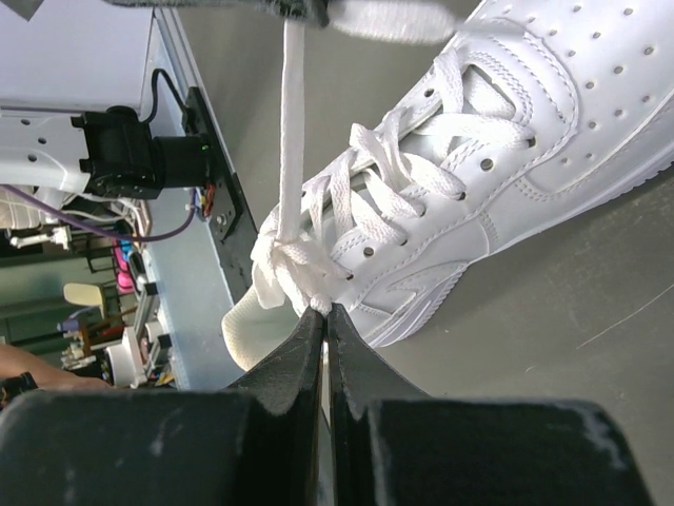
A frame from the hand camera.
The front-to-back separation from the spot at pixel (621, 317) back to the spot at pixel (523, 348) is 4.0 cm.
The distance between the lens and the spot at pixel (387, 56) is 26.1 cm.
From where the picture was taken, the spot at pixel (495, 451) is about 3.1 cm away.
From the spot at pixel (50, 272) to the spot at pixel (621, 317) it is 581.5 cm.
